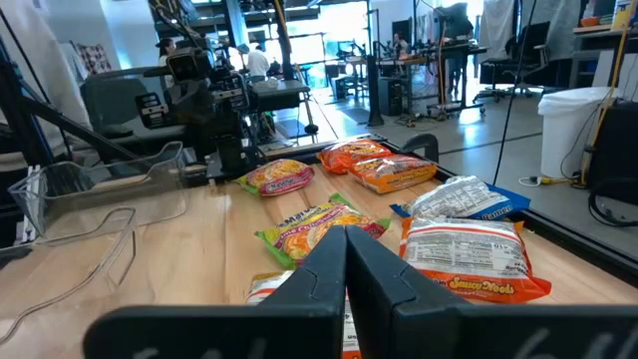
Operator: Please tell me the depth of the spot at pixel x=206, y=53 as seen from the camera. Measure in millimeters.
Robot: 576
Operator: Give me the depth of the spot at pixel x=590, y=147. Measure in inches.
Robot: 76.7
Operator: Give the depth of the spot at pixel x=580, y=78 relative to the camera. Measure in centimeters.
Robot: 428.0
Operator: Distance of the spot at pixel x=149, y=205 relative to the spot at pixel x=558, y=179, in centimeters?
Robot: 273.7
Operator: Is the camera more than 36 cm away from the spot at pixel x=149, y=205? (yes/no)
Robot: Yes
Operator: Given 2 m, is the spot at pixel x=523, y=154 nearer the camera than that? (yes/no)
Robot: No
